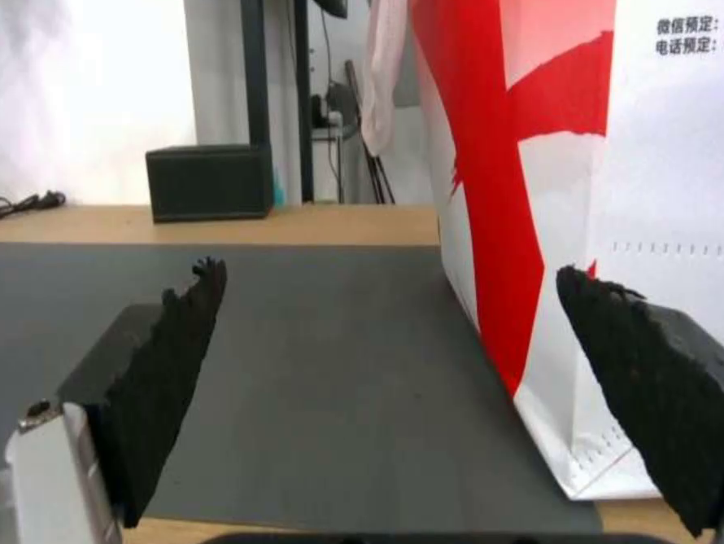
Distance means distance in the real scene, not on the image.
Operator: Next, the distance between the point at (301,347) and the point at (421,339).
Robot: approximately 11.2cm
Operator: Need to know how much deeper the point at (10,273) is than the point at (301,347).
Robot: approximately 10.6cm
Operator: distance camera the point at (421,339)
Robot: approximately 37.1cm
Operator: Between the point at (370,313) and the point at (341,451), which is nearer the lens?
Robot: the point at (341,451)
Operator: Give me the depth of the point at (85,230).
Robot: approximately 66.3cm
Operator: Guess how far the point at (344,46) is from the lens.
Robot: approximately 271.1cm
Operator: Straight-line distance, the point at (341,451) to the point at (10,273)?
Robot: approximately 45.8cm
